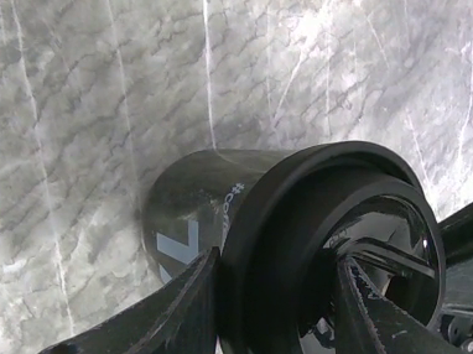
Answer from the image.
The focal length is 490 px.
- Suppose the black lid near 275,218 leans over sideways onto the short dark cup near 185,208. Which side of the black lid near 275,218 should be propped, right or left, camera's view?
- left
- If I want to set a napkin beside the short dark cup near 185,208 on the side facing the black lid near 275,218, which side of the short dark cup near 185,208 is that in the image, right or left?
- right
